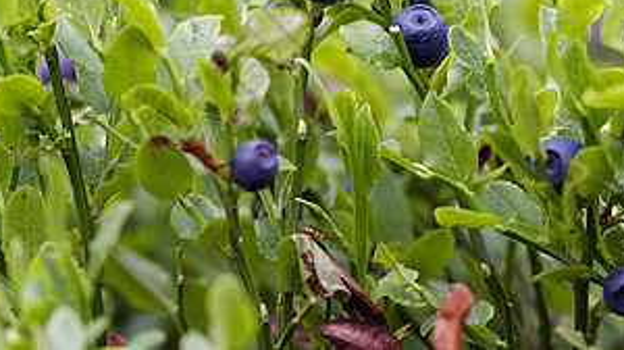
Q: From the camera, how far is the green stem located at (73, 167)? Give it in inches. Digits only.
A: 7.0
